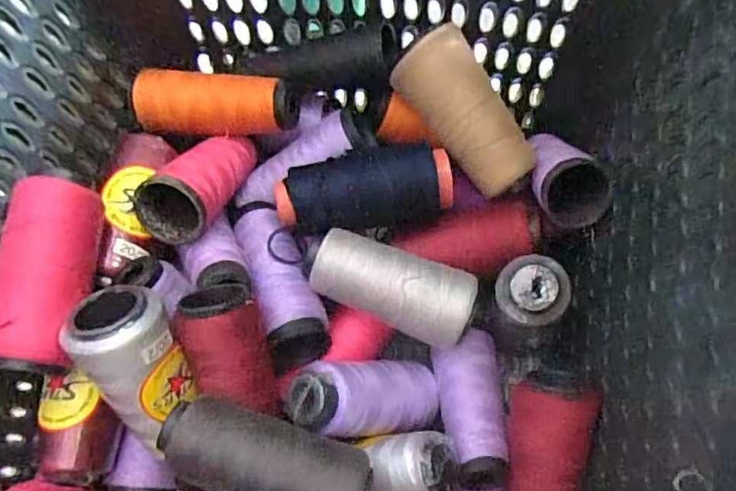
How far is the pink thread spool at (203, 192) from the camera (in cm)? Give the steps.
Edge pixels: (151, 237), (248, 139)
Physical size ≈ 9.1 cm
Size in pixels = √((248 - 151)² + (237 - 139)²) = 138 px
Focal length ≈ 570 px
Distance = focal length · physical size / size in pixels = 570 · 9.1 / 138 = 37.6 cm
